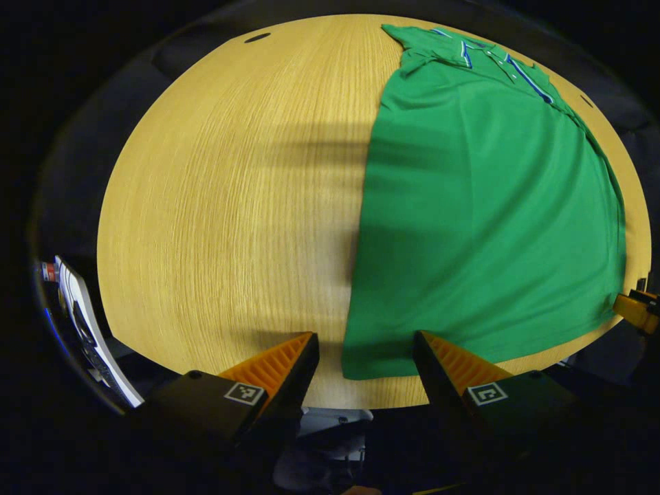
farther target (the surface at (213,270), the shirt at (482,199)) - The surface at (213,270).
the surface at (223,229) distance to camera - 14.7 centimetres.
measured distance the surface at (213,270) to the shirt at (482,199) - 20.6 centimetres.
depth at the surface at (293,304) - 14.2 centimetres.
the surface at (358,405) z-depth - 13.7 centimetres.
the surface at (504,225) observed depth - 12.3 centimetres.
